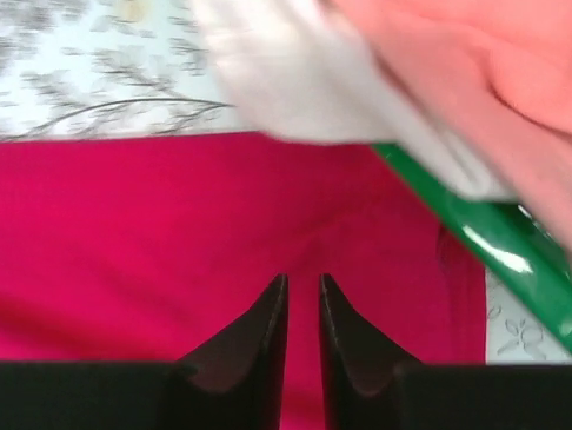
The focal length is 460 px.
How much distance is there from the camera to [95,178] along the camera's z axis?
0.637ft

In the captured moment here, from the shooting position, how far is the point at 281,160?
179mm

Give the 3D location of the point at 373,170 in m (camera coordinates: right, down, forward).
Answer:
(0.033, -0.017, 0.172)

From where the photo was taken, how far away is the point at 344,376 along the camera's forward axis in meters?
0.070

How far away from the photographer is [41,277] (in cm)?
19.8

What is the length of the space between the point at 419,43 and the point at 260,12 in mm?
36

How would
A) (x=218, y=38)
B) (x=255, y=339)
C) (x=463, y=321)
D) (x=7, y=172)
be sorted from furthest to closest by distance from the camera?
(x=7, y=172), (x=463, y=321), (x=218, y=38), (x=255, y=339)

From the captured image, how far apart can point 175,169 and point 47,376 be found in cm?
15.8

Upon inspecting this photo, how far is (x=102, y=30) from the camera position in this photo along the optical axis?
182 mm

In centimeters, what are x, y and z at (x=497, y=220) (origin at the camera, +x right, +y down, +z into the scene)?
(5.2, 0.1, 11.1)

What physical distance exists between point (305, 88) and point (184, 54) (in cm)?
9.1

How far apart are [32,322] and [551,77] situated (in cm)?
20.7

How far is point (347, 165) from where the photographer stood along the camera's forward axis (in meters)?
0.174

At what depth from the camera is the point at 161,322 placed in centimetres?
19.5

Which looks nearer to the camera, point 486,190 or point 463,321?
point 486,190

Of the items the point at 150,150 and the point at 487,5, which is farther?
the point at 150,150

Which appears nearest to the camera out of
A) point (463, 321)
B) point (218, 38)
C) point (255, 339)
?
point (255, 339)

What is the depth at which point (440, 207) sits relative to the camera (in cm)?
11.3

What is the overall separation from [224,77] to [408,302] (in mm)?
112

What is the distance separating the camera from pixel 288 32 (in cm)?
10.2

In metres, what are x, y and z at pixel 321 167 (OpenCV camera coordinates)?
(0.014, -0.018, 0.176)

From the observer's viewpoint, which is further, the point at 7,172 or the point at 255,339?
the point at 7,172
